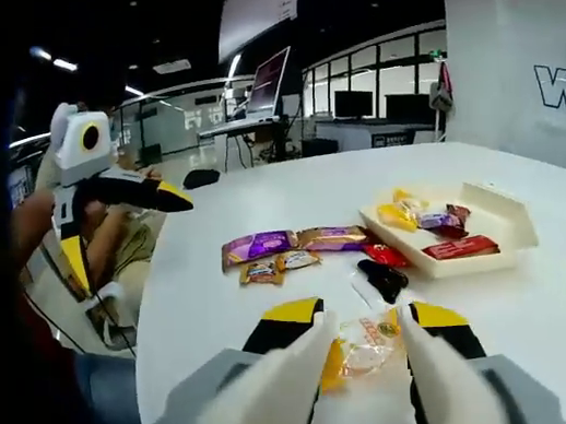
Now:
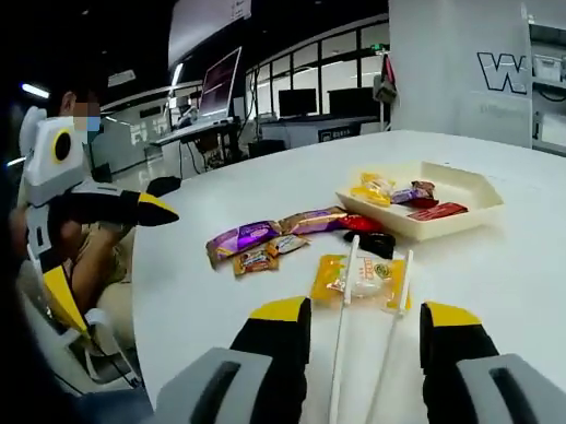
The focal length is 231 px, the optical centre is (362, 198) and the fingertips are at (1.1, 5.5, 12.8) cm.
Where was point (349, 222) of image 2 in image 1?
[363, 246]
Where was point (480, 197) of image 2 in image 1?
[515, 231]
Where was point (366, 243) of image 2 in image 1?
[374, 278]
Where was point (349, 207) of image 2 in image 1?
[370, 227]
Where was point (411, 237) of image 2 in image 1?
[427, 273]
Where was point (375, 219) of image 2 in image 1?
[392, 246]
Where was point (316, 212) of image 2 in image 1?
[334, 230]
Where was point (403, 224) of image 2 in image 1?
[420, 260]
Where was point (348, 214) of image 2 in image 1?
[366, 237]
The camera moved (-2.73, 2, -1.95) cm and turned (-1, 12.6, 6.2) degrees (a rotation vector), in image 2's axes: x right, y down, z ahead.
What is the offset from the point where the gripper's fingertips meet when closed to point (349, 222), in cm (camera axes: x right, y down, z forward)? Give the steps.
In image 1: (363, 246)
Lens distortion: small
With the camera's turn undone = (363, 246) rotated by (1, -12.6, -6.2) degrees = (317, 245)
Shift in x = 317 − 349 = -32 px
Pixels from centre = 317 − 362 = -45 px
Depth = (focal length × move right − pixels from centre × move ahead) ÷ shift = (231 × (-2.73) − (-45) × (-1.95)) ÷ (-32) = (-630.63 − 87.75) ÷ (-32) = -718.38 ÷ (-32) = 22.4 cm
Right of the camera = (x − centre x) × depth ÷ focal length = (349 − 362) × 22.4 ÷ 231 = -1.3 cm
Down from the camera = (y − centre y) × depth ÷ focal length = (222 − 198) × 22.4 ÷ 231 = 2.3 cm
From the fingertips = (right, down, depth) − fingertips = (-1.3, 2.3, 22.4) − (1.1, 5.5, 12.8) = (-2.4, -3.2, 9.6) cm
Between the fingers? no
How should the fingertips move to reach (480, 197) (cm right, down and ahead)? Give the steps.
In image 1: (515, 231)
Lens distortion: too large to triangulate
Estimated depth ≈ 29.6 cm
Right of the camera ≈ 16.6 cm
Down from the camera ≈ -0.2 cm
From the fingertips = (right, down, depth) − fingertips = (16.6, -0.2, 29.6) − (1.1, 5.5, 12.8) = (15.5, -5.7, 16.8) cm
Between the fingers? no
